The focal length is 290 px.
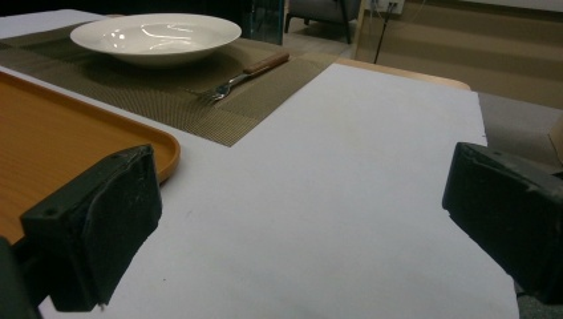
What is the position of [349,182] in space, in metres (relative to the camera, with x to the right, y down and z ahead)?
(0.049, 0.017, 0.207)

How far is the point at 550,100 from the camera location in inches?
48.16

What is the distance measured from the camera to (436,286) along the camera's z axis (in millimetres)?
143

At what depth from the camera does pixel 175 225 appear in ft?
0.55

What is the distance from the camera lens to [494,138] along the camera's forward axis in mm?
1640

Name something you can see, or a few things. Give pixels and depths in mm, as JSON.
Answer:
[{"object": "plate", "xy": [156, 35], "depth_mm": 445}]

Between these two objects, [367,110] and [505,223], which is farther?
[367,110]

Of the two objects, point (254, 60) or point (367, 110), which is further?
point (254, 60)

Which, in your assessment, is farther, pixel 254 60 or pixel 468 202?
pixel 254 60

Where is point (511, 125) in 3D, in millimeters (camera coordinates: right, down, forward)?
(1437, -209, 1782)

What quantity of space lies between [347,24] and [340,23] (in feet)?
0.25

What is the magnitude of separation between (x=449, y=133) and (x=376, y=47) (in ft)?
4.16

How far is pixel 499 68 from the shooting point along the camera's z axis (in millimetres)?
1237

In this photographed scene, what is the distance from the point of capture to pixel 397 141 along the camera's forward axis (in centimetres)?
25.7

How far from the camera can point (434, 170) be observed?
0.22m

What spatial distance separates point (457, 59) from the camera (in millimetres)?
1282

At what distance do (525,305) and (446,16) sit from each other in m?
1.40

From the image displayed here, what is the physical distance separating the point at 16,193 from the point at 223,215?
12.9 cm
